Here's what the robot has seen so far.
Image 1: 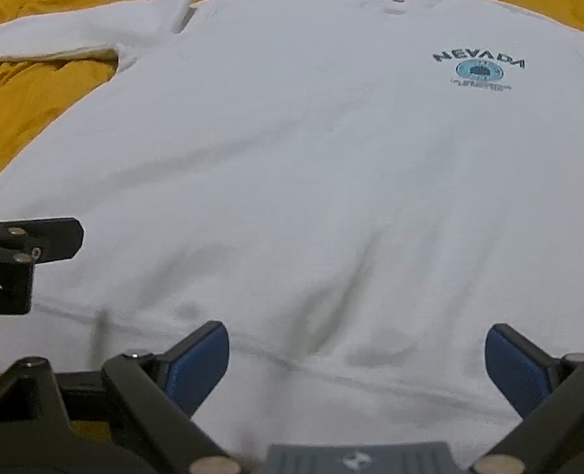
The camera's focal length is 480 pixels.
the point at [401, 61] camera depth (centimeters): 46.2
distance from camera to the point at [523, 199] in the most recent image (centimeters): 29.0
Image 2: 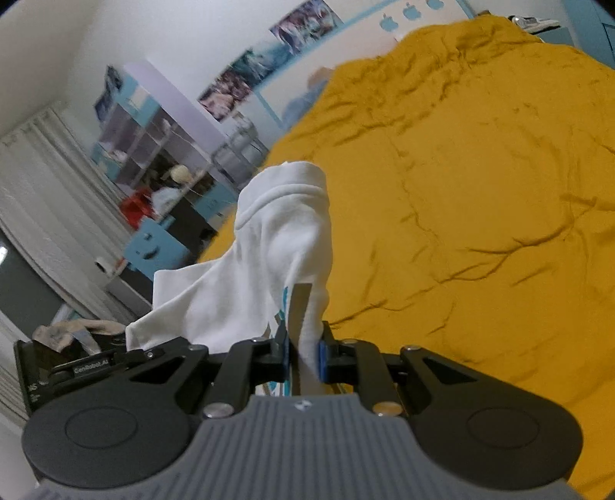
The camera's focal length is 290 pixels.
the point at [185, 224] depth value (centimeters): 245.7
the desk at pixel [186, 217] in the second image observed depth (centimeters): 245.3
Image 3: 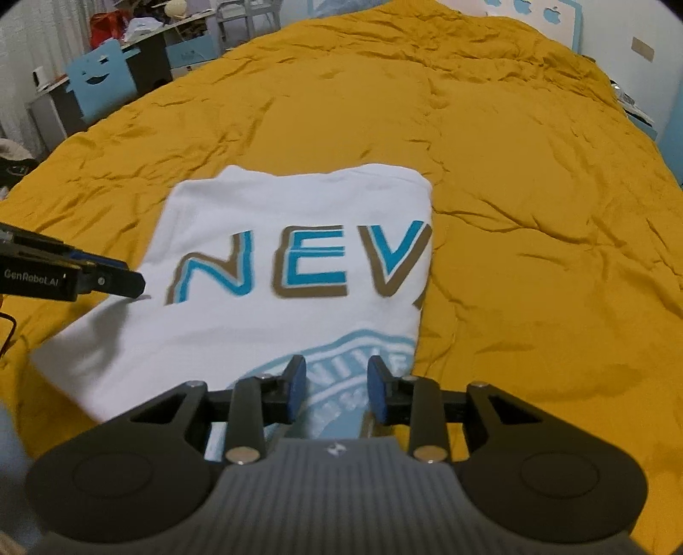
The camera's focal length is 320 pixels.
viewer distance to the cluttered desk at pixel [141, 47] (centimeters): 144.9
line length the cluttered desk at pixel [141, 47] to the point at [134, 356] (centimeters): 250.8
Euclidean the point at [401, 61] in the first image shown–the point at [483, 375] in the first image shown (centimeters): 35.5
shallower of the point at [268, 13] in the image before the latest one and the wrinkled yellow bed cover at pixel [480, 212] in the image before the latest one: wrinkled yellow bed cover at pixel [480, 212] in the image before the latest one
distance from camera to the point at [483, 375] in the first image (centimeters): 20.6
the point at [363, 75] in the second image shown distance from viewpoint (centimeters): 122.1
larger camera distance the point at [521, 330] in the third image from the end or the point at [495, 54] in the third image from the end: point at [495, 54] in the third image from the end
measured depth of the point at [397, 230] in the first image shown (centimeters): 27.8
